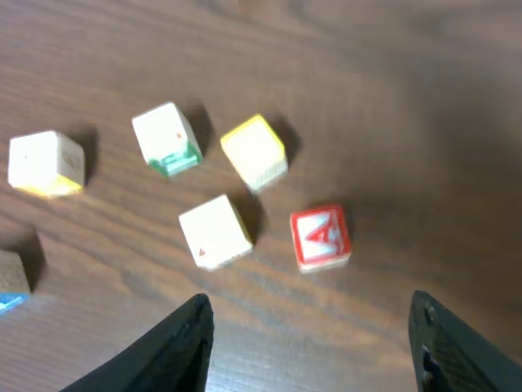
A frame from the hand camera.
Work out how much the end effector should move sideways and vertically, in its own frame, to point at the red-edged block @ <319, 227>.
0.8 centimeters right; 2.8 centimeters down
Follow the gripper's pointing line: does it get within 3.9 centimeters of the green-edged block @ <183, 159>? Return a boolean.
false
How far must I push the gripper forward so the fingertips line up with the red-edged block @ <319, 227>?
10.1 centimeters
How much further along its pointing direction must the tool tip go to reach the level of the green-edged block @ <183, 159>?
15.0 centimeters
